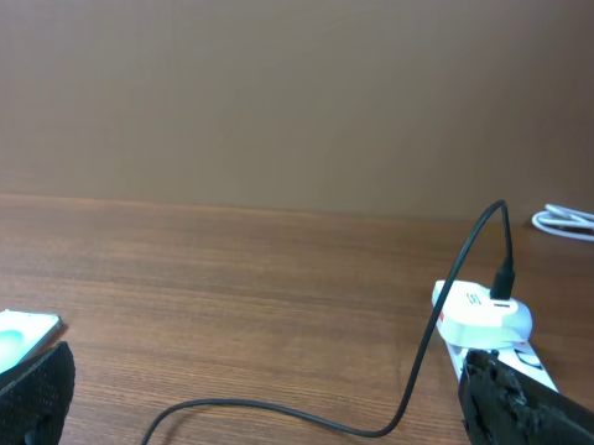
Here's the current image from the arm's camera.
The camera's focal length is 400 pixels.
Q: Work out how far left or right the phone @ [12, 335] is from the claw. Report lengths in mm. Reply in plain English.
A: The left/right gap between the gripper fingers and the phone @ [12, 335] measures 234 millimeters left.
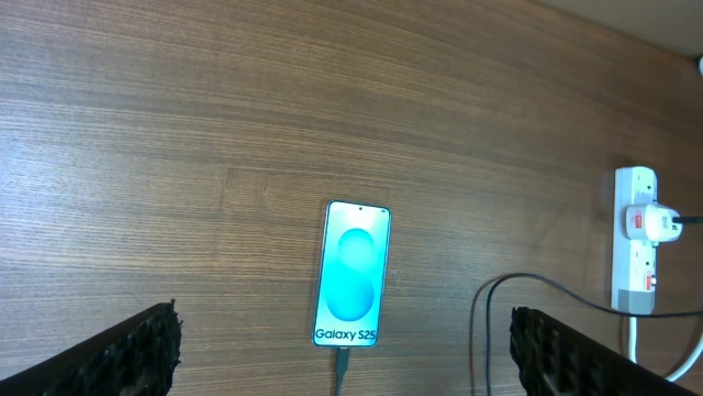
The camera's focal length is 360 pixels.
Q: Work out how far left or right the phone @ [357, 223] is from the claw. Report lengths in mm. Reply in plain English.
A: The left/right gap between the gripper fingers and the phone @ [357, 223] measures 6 millimeters right.
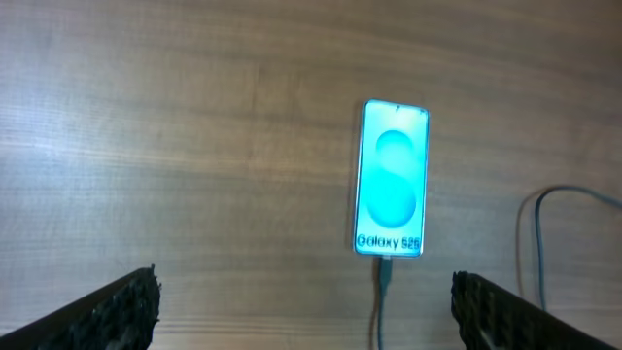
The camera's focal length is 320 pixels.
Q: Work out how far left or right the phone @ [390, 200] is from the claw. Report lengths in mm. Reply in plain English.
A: The left/right gap between the gripper fingers and the phone @ [390, 200] measures 75 millimeters right.
